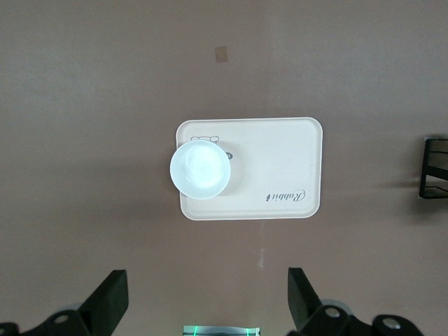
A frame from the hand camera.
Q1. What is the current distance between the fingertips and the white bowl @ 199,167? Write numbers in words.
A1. Sixteen inches

